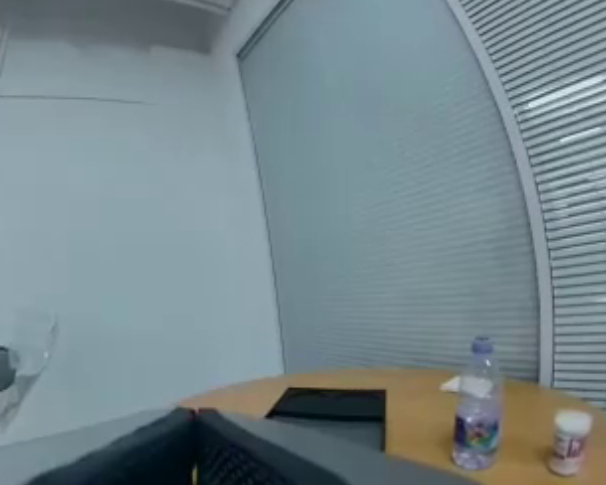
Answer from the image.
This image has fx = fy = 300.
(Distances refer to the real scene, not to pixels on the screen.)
### How far from the spot at (30, 152) is the spot at (76, 319)?
34.1in

### Which of the spot at (412, 418) or the spot at (358, 175) is the shorter distance from the camera?
the spot at (412, 418)

### How far does the spot at (428, 444) lie from the point of view of this shot?
19.5in

### Tell me the distance from the viewpoint to the spot at (193, 392).
52.8in

### Does the camera see the spot at (159, 0) at a greater distance than the spot at (30, 152)?
yes

### What is the depth value of the spot at (76, 319)?
40.9in

### Based on this photo, what's the distance between the spot at (193, 392) and the spot at (412, 418)?
44.7in

